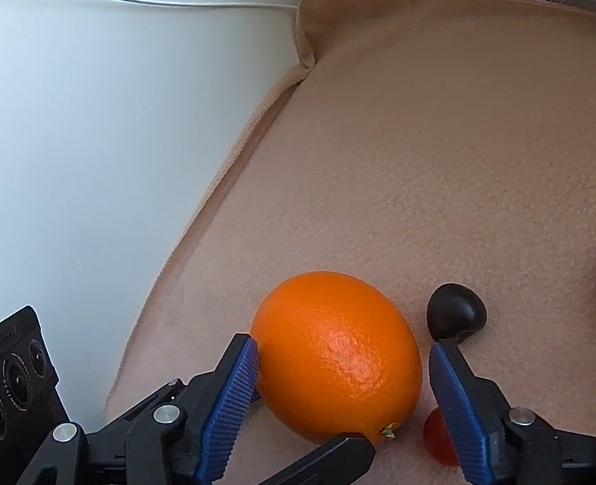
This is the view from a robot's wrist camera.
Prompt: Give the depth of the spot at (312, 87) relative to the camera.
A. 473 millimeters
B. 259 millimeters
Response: B.

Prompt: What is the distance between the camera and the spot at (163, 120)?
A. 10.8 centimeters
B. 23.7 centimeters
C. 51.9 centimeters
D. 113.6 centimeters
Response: B.

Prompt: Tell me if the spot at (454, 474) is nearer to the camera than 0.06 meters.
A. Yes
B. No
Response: B.

